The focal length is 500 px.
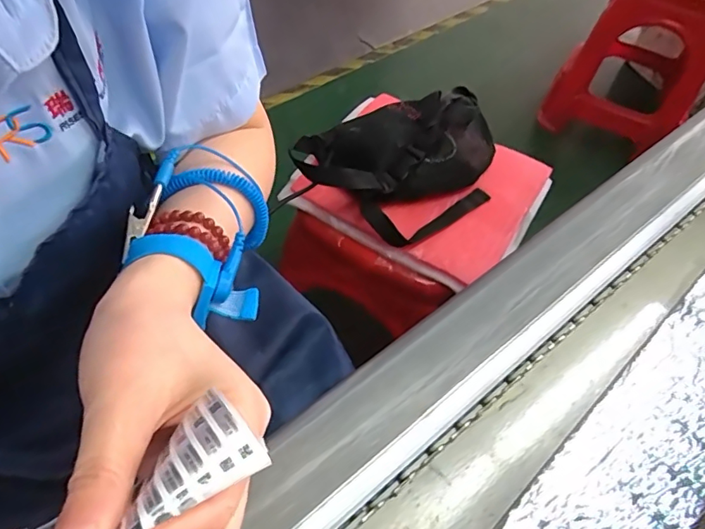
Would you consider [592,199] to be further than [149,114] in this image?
Yes

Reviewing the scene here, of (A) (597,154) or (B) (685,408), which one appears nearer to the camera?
(B) (685,408)

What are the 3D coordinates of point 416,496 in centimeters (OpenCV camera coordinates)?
(4.1, 14.8, 32.4)

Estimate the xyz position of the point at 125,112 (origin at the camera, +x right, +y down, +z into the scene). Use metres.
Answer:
(-0.125, -0.084, 0.273)

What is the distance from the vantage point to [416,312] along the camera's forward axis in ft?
2.19

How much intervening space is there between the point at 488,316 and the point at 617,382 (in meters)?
0.16

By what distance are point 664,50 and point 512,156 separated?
1.23m

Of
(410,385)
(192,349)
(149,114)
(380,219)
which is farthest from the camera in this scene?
(380,219)

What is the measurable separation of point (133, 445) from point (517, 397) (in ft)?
0.92

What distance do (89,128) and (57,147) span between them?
17 mm

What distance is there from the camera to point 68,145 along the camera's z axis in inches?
9.24

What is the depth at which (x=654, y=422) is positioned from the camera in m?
0.35

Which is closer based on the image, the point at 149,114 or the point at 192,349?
the point at 192,349

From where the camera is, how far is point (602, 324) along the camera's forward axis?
16.17 inches

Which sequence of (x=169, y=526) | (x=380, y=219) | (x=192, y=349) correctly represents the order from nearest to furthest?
(x=169, y=526) < (x=192, y=349) < (x=380, y=219)

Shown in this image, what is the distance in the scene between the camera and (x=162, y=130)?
29.2 centimetres

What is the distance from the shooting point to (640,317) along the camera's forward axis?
0.41m

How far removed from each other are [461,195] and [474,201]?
0.82 inches

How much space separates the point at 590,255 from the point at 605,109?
1.31 m

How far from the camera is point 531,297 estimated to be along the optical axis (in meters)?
0.28

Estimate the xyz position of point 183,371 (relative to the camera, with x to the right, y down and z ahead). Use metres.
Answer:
(-0.062, 0.039, 0.183)

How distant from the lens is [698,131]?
0.37 meters

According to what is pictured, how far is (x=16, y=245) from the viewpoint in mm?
236
